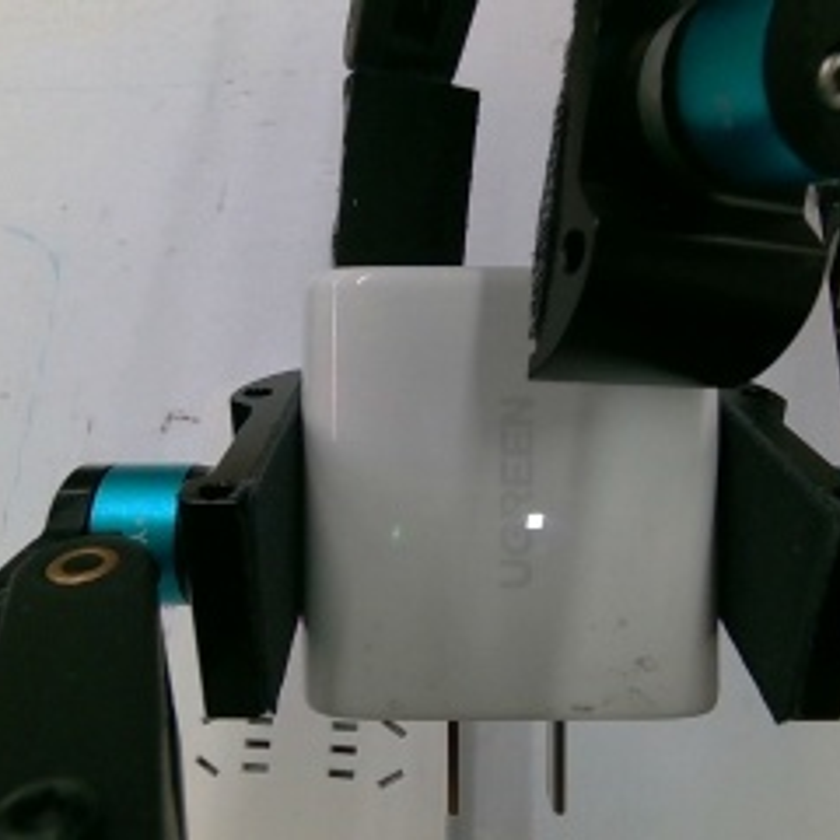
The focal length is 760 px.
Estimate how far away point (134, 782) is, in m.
0.050
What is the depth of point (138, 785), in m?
0.049
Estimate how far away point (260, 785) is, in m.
0.212
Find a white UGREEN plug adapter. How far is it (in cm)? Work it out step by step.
Pixel: (509, 495)
Endpoints: (511, 271), (511, 715)
Size in the image = 715 − 271 = 444 px
Physical size ≈ 5.2 cm
Distance from the camera = focal length × physical size ÷ size in the image = 760 × 5.2 ÷ 444 = 8.9 cm
